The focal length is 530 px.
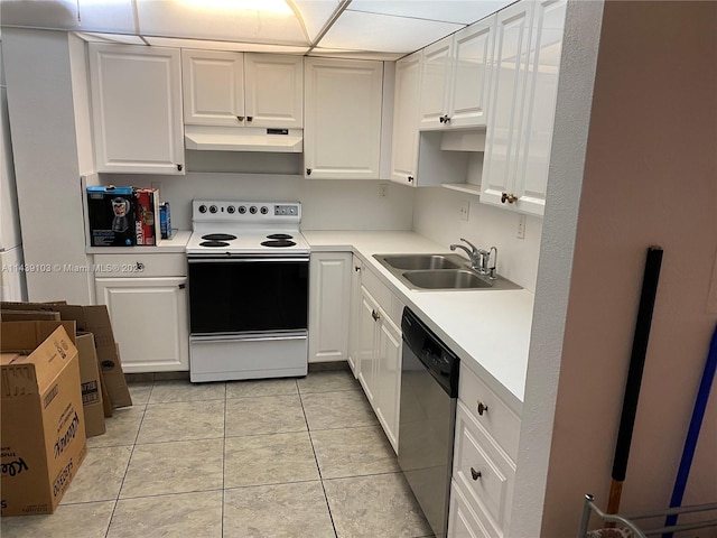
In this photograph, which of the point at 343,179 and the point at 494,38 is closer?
the point at 494,38

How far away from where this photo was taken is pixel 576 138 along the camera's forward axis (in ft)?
3.27

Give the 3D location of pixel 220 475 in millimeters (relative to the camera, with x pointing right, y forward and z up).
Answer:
(-645, 2477, -964)

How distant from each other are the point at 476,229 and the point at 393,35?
111 cm

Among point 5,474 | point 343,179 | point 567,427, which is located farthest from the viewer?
point 343,179

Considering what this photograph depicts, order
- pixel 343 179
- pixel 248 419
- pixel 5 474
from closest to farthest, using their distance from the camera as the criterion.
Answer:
pixel 5 474 < pixel 248 419 < pixel 343 179

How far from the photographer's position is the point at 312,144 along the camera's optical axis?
3455mm

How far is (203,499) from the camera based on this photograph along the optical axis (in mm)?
2309

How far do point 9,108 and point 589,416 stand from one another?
313 centimetres

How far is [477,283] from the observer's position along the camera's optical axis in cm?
266

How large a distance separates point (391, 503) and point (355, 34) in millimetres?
2240

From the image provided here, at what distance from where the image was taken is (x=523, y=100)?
1.92m

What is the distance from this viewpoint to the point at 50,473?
217 cm

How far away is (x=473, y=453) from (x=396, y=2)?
1723mm

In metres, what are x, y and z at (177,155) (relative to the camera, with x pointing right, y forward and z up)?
(-1.12, 3.29, 0.70)

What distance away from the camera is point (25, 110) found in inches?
112

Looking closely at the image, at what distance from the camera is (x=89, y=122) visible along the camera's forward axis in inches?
123

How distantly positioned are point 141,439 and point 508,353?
6.64ft

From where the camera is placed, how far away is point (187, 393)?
327 cm

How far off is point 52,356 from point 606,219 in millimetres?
2247

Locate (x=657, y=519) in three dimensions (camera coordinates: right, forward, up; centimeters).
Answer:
(68, 120, -57)

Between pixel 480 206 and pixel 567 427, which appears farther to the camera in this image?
pixel 480 206

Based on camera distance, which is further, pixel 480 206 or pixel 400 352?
pixel 480 206
